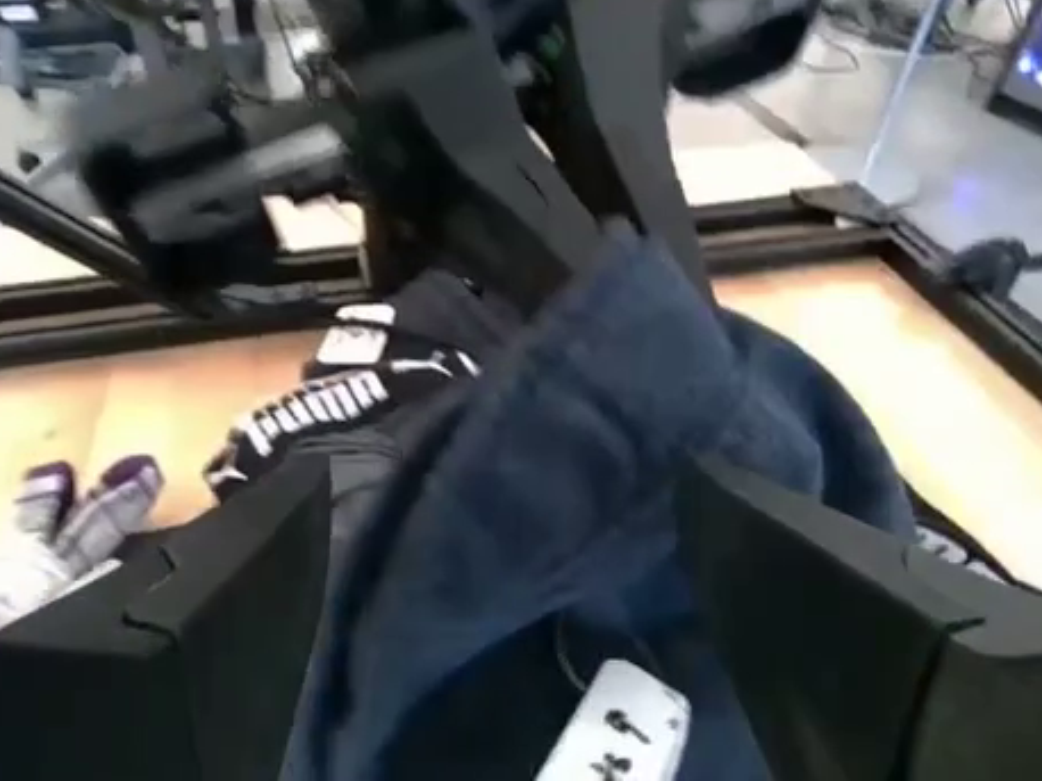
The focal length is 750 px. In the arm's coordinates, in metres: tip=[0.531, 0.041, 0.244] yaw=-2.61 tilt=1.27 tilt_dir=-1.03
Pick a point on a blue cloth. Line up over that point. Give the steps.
Blue cloth: at (517, 533)
Where the gripper would land: (509, 604)
Error right in the picture ≈ 0.002 m
Error up in the picture ≈ 0.007 m
Picture right, in the arm's axes = (cos(yaw), sin(yaw)) = (cos(-2.61), sin(-2.61)) = (-0.862, -0.507)
Picture up, in the arm's axes = (-sin(yaw), cos(yaw)) = (0.507, -0.862)
Move = error right · picture right + error up · picture up = 0.002 · (-0.862, -0.507) + 0.007 · (0.507, -0.862) = (0.002, -0.007) m
New position = tip + move = (0.531, 0.041) + (0.002, -0.007) = (0.533, 0.034) m
Distance to move = √(0.002² + (-0.007)²) = 0.007 m
Lined up before the move (within 0.02 m)? 0.007 < 0.02, so yes
